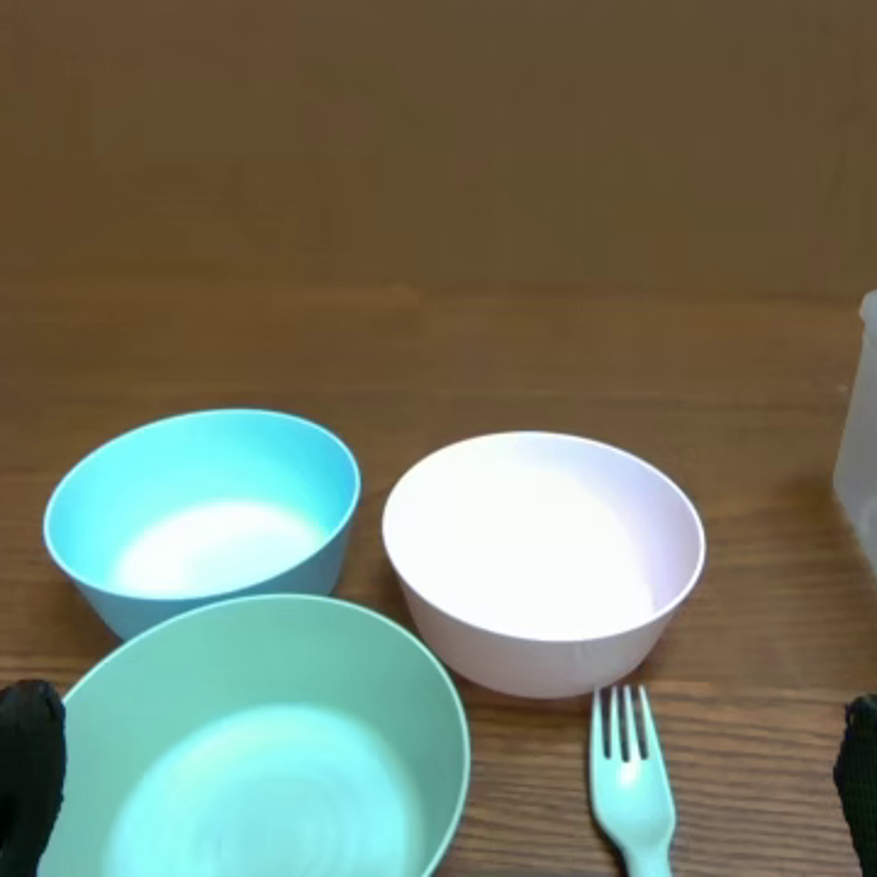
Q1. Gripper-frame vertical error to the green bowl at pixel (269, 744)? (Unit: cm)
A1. 13.4cm down

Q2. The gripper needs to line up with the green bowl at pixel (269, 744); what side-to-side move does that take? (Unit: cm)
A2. 6.2cm left

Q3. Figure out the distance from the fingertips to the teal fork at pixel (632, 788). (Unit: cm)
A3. around 17.7cm

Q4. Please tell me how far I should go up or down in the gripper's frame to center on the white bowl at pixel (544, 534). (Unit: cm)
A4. 11.6cm down

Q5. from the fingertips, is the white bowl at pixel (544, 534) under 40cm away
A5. yes

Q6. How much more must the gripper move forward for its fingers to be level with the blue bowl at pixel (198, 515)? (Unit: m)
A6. around 0.237m

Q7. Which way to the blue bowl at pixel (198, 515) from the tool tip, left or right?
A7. left

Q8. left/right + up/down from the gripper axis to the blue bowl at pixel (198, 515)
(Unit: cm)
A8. 11.8cm left, 11.6cm down

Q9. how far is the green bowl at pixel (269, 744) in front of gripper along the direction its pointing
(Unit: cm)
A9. around 12.1cm

